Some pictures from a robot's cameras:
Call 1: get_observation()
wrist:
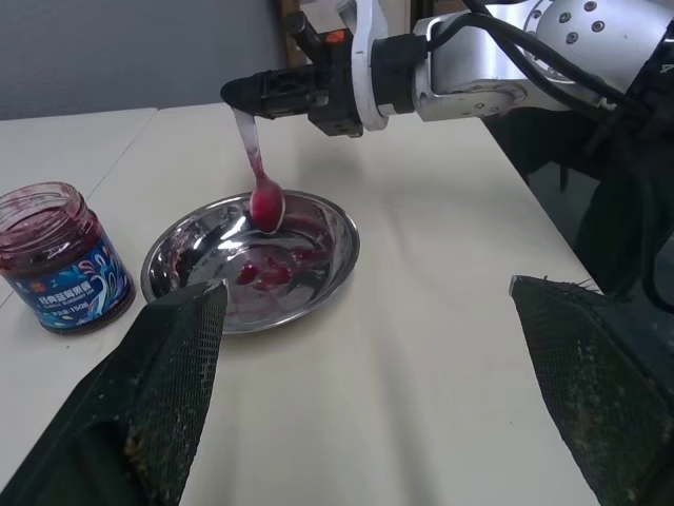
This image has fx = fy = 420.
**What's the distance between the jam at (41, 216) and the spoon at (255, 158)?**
The jam at (41, 216) and the spoon at (255, 158) sit about 134mm from each other.

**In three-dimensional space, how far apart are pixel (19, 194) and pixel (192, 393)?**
The direct distance between pixel (19, 194) and pixel (192, 393) works out to 221mm.

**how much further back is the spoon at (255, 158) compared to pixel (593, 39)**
In this image, the spoon at (255, 158) is behind pixel (593, 39) by roughly 81mm.

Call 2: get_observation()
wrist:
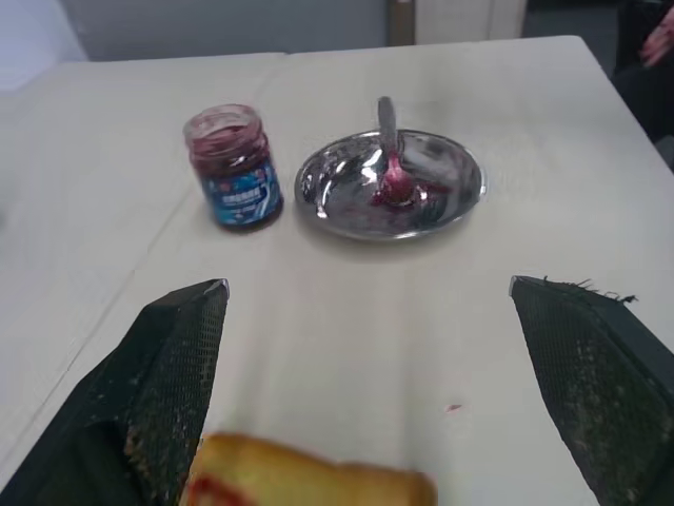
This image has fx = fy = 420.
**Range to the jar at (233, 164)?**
The jar at (233, 164) appears at a camera distance of 277mm.

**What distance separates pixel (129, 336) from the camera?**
Pixel (129, 336) is at a depth of 68mm.

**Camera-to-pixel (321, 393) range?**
The camera depth at pixel (321, 393) is 220mm.

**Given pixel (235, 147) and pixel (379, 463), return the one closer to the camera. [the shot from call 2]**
Of the two, pixel (235, 147) and pixel (379, 463), the one nearest the camera is pixel (379, 463).

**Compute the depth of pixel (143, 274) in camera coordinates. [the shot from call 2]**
From where the picture was taken, pixel (143, 274) is about 305mm away.

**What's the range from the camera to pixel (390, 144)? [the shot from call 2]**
The camera sees pixel (390, 144) at a depth of 339mm.

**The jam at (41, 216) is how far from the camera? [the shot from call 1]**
The camera depth at the jam at (41, 216) is 220mm.

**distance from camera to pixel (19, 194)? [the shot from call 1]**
From the lens, pixel (19, 194) is about 229mm away.

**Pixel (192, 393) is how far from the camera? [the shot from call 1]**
The z-distance from the camera to pixel (192, 393) is 78mm.

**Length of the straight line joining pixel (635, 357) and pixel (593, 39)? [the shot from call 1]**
The 3D distance between pixel (635, 357) and pixel (593, 39) comes to 219mm.

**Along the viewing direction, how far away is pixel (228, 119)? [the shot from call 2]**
The range from the camera to pixel (228, 119) is 284mm.

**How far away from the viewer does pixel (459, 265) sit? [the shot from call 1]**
Pixel (459, 265) appears at a camera distance of 279mm.

